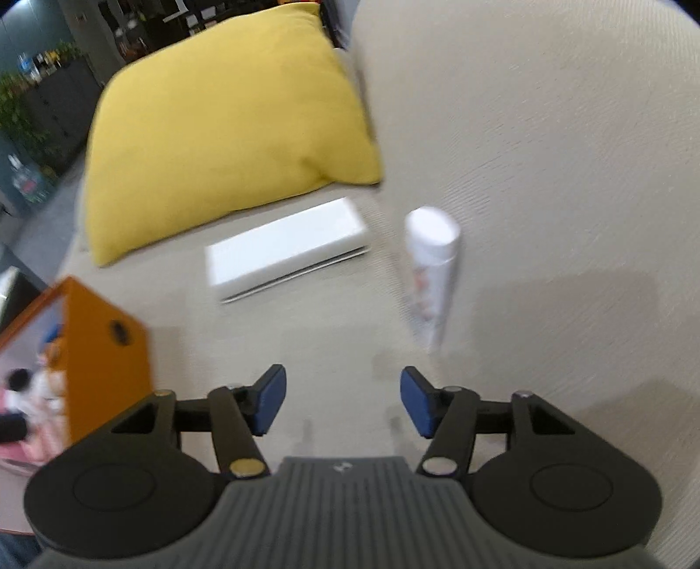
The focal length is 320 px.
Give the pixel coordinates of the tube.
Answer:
(430, 276)

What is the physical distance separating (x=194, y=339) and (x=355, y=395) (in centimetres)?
17.6

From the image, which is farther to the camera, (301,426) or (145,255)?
(145,255)

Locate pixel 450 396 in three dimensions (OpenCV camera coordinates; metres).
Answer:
(0.033, 0.031, 0.092)

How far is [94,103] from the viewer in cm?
184.3

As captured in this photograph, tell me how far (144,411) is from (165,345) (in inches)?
10.61

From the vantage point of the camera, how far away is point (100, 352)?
0.713 feet

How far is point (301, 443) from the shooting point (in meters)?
0.240

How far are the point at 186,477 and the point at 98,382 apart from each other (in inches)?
8.88

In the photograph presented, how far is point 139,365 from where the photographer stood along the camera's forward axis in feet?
0.889

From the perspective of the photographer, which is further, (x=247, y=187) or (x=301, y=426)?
(x=247, y=187)

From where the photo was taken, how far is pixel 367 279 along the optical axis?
0.306 metres

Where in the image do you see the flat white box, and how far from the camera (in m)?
(287,247), 0.319 m

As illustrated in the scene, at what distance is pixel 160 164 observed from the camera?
36.4cm

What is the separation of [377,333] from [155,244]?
13.48 inches

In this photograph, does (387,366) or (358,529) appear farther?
(387,366)

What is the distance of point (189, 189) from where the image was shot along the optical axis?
368mm

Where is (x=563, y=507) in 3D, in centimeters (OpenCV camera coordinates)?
(3.8, 3.7, 3.8)

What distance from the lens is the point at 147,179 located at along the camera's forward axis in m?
0.369
